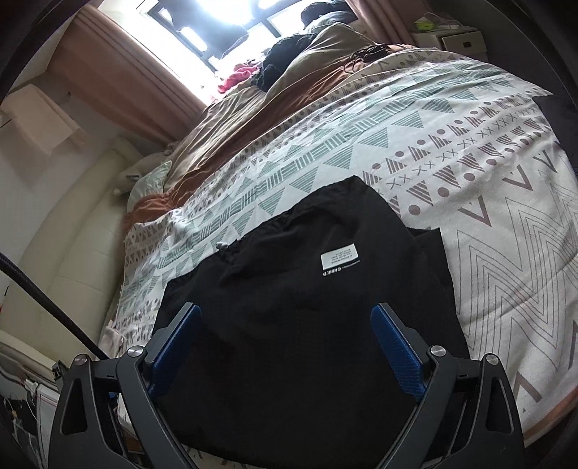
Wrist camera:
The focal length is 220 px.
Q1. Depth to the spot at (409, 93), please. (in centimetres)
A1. 44.8 cm.

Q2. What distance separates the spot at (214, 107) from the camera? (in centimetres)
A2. 136.8 cm.

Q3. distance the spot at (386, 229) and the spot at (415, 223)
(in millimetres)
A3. 42 mm.

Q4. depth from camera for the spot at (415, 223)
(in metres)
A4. 0.264 m.

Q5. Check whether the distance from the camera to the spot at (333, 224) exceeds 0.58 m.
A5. No.

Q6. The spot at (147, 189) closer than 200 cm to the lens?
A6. Yes.

